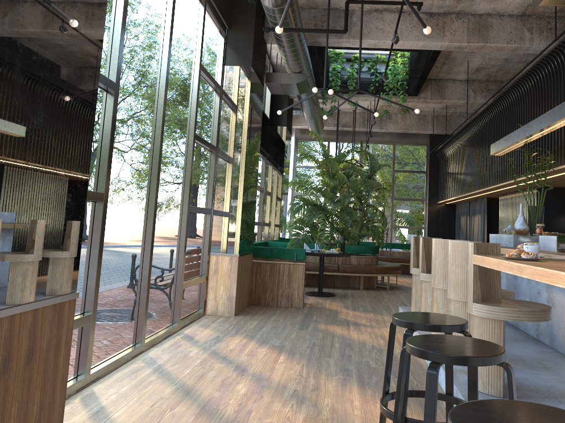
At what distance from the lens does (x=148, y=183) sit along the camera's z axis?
4688mm

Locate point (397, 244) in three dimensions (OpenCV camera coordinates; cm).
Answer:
(328, 94, 1427)

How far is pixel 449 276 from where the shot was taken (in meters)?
4.17

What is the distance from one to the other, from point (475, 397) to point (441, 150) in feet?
39.1

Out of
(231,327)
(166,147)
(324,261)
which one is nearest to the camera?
(166,147)

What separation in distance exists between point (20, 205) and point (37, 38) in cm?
72

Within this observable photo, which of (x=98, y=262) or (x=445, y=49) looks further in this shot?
(x=445, y=49)

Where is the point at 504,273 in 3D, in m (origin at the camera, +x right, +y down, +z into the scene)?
(2.77, 0.79, 6.17)

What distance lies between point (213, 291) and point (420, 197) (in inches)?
365

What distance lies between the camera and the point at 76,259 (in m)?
2.70

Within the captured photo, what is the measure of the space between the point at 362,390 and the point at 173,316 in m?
2.57

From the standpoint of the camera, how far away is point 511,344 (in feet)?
15.6

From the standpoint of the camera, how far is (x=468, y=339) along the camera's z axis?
227 centimetres

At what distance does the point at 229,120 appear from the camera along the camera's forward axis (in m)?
6.71

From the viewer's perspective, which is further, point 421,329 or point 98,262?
point 98,262

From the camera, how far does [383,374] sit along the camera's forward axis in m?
4.20

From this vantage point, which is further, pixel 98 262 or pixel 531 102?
pixel 531 102

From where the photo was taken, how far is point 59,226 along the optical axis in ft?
8.27

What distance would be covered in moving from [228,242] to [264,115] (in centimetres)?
374

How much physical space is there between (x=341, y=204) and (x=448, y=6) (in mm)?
4595

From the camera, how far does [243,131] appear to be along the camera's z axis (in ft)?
21.9

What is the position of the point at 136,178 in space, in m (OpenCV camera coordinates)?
(-1.24, -0.29, 4.42)

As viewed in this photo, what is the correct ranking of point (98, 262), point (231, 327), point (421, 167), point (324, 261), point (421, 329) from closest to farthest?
point (421, 329), point (98, 262), point (231, 327), point (324, 261), point (421, 167)
